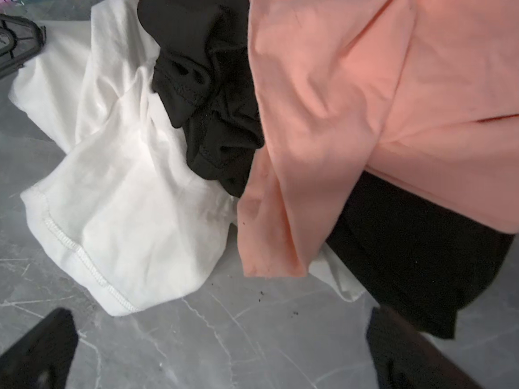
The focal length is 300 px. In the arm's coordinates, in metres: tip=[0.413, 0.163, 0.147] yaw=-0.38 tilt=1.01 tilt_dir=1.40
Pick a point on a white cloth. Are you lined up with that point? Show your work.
White cloth: pixel (124, 193)
Going straight down, the gripper lands at: (277, 325)
Offset right in the picture ≈ -0.083 m
Offset up in the picture ≈ 0.073 m
Picture right, in the arm's axes = (cos(yaw), sin(yaw)) = (cos(-0.38), sin(-0.38)) = (0.929, -0.371)
Picture up, in the arm's axes = (-sin(yaw), cos(yaw)) = (0.371, 0.929)
Move = offset right × picture right + offset up × picture up = -0.083 × (0.929, -0.371) + 0.073 × (0.371, 0.929) = (-0.050, 0.099) m
Target = tip + move = (0.413, 0.163) + (-0.050, 0.099) = (0.363, 0.262) m
Length of the move = √((-0.050)² + 0.099²) = 0.111 m
Lined up (within 0.02 m)? 0.111 ≥ 0.02, so no
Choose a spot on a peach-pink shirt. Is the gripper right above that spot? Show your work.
Peach-pink shirt: pixel (420, 55)
Going straight down, the gripper lands at: (277, 325)
Offset right in the picture ≈ 0.103 m
Offset up in the picture ≈ 0.121 m
Picture right, in the arm's axes = (cos(yaw), sin(yaw)) = (cos(-0.38), sin(-0.38)) = (0.929, -0.371)
Picture up, in the arm's axes = (-sin(yaw), cos(yaw)) = (0.371, 0.929)
Move = offset right × picture right + offset up × picture up = 0.103 × (0.929, -0.371) + 0.121 × (0.371, 0.929) = (0.141, 0.074) m
Target = tip + move = (0.413, 0.163) + (0.141, 0.074) = (0.554, 0.237) m
Length of the move = √(0.141² + 0.074²) = 0.159 m
Lined up (within 0.02 m)? 0.159 ≥ 0.02, so no
